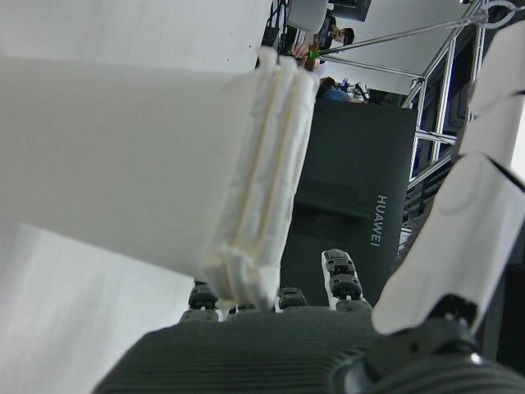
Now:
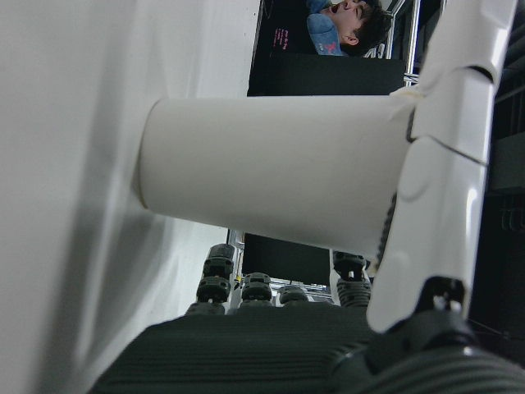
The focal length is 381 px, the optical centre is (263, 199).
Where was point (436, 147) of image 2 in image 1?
moved
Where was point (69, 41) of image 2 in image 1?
out of view
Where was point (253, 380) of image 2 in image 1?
on the gripper
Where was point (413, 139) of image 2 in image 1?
on the gripper
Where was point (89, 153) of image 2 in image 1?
out of view
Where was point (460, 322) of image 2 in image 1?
on the gripper
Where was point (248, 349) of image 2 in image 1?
on the gripper
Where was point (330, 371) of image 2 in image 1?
on the gripper
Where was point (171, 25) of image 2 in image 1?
out of view
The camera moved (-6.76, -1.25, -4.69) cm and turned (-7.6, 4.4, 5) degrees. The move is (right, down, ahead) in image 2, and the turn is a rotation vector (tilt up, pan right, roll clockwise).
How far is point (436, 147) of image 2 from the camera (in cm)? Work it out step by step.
Match in image 1: it moved, so can't triangulate
Depth ~ 7.9 cm
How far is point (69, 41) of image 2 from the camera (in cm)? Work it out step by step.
Match in image 1: out of view, so can't triangulate
Depth ~ 8.9 cm
